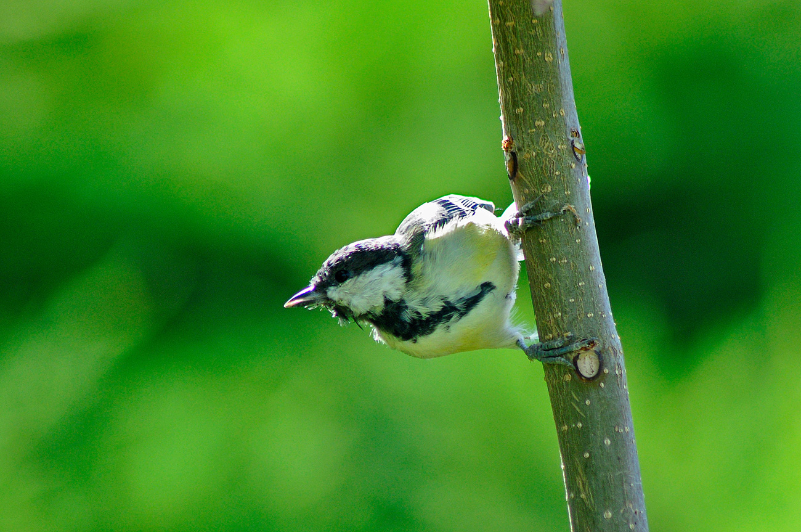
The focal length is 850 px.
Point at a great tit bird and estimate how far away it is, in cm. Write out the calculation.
Pixel: (437, 281)
Edge pixels: (283, 305), (586, 341)
Span in pixels = √((586 − 283)² + (341 − 305)²) = 305 px
Physical span ≈ 9.0 cm
Distance from the camera = focal length × physical span ÷ span in pixels = 850 × 9.0 ÷ 305 = 25.1 cm
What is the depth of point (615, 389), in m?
0.214
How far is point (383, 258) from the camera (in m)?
0.250
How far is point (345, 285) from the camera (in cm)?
24.9
